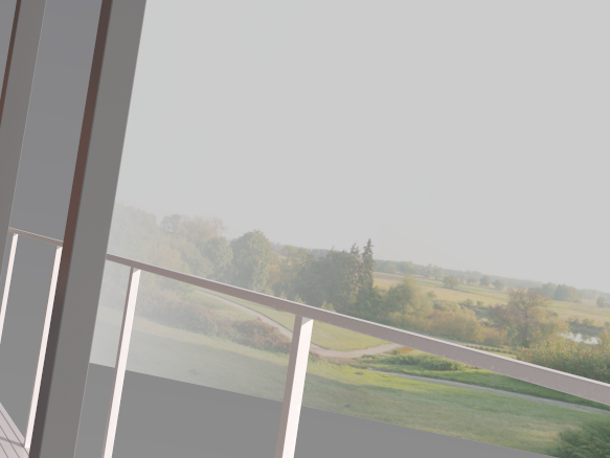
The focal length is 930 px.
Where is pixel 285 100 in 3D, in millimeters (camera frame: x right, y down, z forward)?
(-490, -3147, 22700)

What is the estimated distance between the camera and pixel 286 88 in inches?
894

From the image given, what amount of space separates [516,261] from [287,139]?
6.05m

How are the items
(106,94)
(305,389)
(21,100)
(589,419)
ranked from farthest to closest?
(305,389) → (589,419) → (21,100) → (106,94)

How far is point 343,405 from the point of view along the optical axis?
2196cm

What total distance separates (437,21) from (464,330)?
722 centimetres

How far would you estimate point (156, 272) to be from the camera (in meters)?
3.01

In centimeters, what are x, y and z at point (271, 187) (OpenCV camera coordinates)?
(-82, -101, 2263)

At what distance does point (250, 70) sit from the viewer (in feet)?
75.2

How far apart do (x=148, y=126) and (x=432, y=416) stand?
32.5ft

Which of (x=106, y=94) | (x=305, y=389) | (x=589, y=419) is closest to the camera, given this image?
(x=106, y=94)

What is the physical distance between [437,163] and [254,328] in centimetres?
586

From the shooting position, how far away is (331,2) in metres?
22.6

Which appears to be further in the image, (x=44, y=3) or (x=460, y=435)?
(x=460, y=435)

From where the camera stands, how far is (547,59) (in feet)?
70.3

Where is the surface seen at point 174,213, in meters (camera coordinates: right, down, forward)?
(-3.29, -0.38, 23.14)

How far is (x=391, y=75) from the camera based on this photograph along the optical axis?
22.2 m

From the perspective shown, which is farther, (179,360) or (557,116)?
(179,360)

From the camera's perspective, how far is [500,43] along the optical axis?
21660 millimetres

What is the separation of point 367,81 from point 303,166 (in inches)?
101

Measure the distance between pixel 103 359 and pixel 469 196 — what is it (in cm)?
989

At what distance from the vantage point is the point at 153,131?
23395mm

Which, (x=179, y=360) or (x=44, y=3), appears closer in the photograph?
(x=44, y=3)
